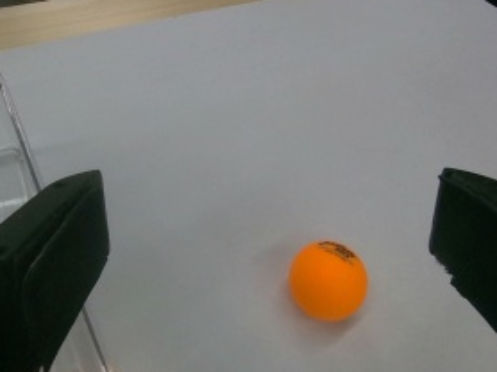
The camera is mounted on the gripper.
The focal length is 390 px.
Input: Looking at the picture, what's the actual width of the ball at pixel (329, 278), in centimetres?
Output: roughly 4 cm
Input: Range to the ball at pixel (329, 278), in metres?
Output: roughly 0.19 m
